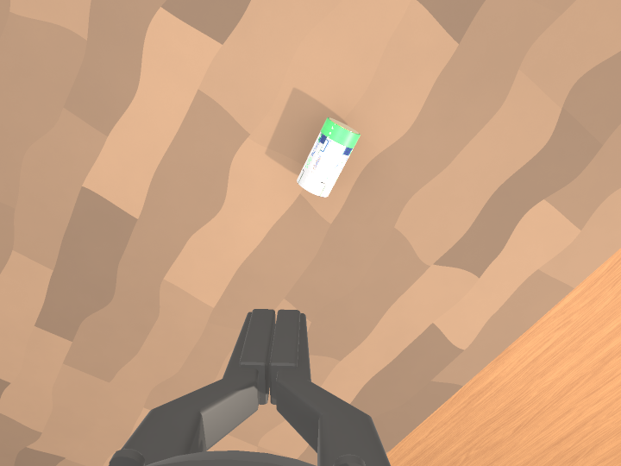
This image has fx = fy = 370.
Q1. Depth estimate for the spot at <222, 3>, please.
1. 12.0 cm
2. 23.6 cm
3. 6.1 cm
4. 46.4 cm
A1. 2. 23.6 cm

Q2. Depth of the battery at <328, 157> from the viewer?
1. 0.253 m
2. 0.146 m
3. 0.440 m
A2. 1. 0.253 m

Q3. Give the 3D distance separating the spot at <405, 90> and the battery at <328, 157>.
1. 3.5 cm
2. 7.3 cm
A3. 2. 7.3 cm

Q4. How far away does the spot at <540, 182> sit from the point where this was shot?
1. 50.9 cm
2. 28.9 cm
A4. 2. 28.9 cm

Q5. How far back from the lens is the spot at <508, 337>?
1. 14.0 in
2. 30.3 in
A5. 1. 14.0 in

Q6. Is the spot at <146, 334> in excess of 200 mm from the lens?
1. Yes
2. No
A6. 1. Yes

